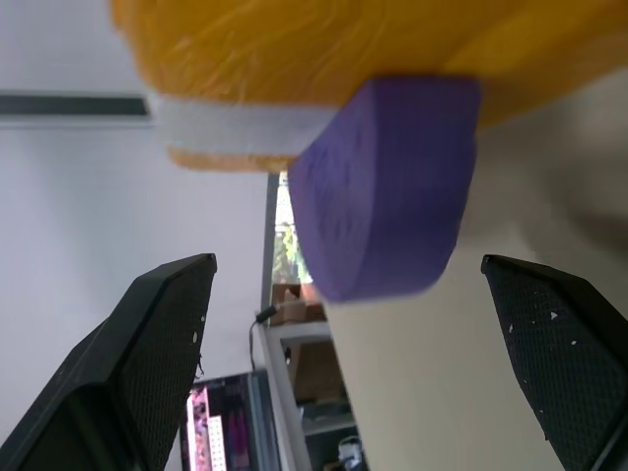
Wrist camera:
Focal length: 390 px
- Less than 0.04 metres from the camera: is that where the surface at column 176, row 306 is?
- No
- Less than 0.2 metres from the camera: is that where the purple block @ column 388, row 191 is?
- Yes
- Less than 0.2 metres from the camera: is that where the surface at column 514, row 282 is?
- Yes
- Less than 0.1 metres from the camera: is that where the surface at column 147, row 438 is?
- Yes
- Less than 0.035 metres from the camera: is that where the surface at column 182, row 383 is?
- No
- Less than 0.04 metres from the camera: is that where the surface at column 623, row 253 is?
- No
